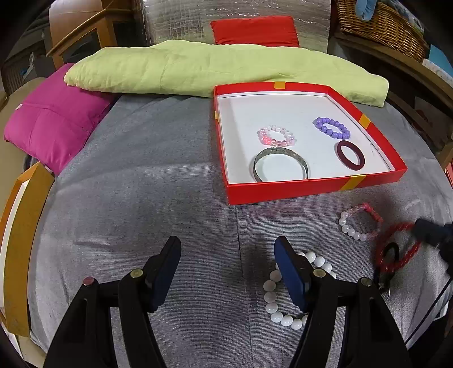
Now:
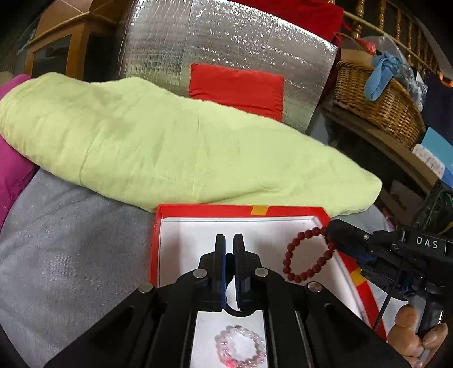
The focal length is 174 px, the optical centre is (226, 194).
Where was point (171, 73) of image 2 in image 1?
[196, 32]
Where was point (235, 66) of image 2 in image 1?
[247, 16]
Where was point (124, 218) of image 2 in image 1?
[193, 101]
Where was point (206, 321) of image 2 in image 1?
[251, 126]
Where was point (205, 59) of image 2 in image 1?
[221, 16]
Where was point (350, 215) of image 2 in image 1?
[366, 105]
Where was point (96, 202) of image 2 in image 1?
[170, 100]
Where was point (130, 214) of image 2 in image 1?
[196, 99]
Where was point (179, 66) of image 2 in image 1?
[201, 26]
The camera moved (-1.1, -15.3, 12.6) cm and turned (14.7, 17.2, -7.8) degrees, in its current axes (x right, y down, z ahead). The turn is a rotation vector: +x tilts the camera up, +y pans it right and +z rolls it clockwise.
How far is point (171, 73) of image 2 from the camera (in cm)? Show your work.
Match in image 1: (196, 32)
Lens distortion: too large to triangulate
Depth by eye ≈ 59.0 cm
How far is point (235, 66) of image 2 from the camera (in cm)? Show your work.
Match in image 1: (247, 16)
Lens distortion: too large to triangulate
Depth by eye ≈ 60.0 cm
